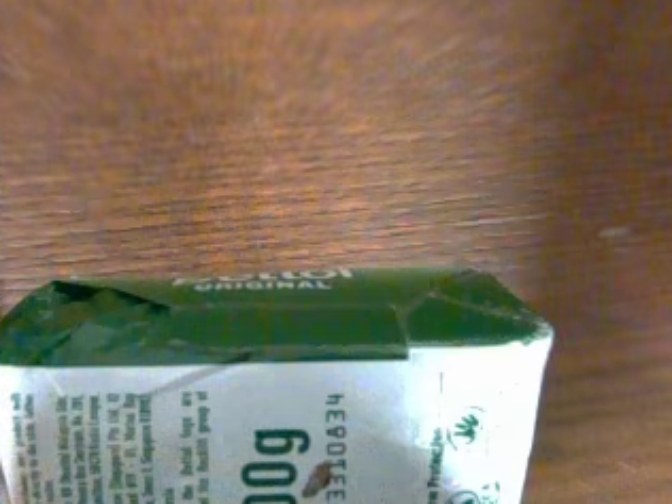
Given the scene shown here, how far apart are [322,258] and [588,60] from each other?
0.06m

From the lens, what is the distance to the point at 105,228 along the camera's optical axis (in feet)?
0.38

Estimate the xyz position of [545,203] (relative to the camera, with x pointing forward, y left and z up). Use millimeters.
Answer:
(126, -37, 8)

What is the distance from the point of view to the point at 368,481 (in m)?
0.06

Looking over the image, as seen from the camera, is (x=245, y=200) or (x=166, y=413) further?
(x=245, y=200)

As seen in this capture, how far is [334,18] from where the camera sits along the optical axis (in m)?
0.11

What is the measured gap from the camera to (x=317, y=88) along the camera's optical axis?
0.12 m

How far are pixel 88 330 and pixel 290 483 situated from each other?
2.3cm

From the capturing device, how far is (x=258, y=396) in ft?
0.19

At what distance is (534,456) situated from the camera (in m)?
0.14

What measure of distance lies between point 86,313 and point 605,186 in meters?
0.10

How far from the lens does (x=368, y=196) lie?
0.398ft

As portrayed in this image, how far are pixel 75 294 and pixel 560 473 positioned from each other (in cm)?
11.0

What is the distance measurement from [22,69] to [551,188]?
91 mm

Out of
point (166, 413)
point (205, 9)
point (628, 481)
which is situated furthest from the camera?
point (628, 481)

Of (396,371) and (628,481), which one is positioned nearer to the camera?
(396,371)

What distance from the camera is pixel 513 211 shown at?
0.13 metres

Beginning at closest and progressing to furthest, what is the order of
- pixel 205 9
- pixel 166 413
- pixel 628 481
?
pixel 166 413
pixel 205 9
pixel 628 481

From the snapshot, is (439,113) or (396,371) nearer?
(396,371)

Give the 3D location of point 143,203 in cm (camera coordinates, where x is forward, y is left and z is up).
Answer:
(11.6, 3.3, 0.8)

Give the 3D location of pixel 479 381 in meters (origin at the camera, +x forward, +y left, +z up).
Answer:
(0.062, -0.013, -0.012)

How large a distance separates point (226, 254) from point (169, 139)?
2.2 centimetres

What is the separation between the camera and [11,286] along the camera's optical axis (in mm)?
115
